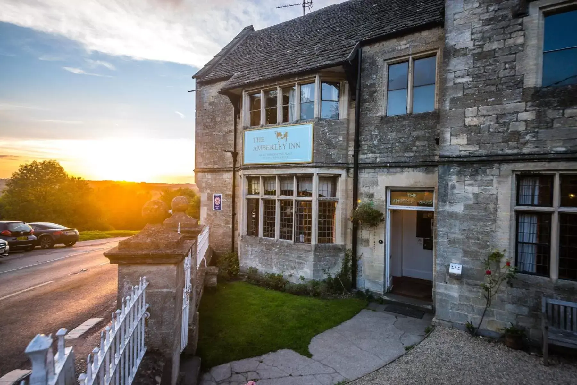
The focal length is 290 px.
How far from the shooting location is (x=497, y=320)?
5.79 metres

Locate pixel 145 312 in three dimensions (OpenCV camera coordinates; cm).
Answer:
(-160, 134, 328)

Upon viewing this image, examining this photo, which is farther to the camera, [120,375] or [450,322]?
[450,322]

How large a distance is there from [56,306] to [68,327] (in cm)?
167

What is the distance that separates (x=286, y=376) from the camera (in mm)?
4652

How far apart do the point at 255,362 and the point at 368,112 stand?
7.09m

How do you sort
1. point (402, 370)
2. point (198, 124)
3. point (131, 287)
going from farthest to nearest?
point (198, 124) > point (402, 370) > point (131, 287)

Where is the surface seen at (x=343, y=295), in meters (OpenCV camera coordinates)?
(1.58, 2.95, 8.42)

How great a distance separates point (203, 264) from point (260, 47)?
369 inches

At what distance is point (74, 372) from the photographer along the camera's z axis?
178cm

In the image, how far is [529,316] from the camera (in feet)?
18.1

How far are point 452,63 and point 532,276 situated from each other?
15.2 ft

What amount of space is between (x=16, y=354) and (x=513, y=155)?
9583 millimetres

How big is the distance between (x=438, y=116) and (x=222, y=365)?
24.7 feet

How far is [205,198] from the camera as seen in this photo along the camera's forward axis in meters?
12.5

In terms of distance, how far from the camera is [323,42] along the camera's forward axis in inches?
392

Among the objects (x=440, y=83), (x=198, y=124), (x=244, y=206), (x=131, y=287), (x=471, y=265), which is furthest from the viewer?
(x=198, y=124)

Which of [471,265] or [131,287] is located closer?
[131,287]

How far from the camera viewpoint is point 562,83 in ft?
17.9

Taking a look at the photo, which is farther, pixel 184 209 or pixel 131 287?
pixel 184 209

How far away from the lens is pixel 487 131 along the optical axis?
600 centimetres

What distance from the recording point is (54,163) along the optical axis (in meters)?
30.2

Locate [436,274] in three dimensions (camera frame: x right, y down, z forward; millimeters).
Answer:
(3315, 1846, 6559)
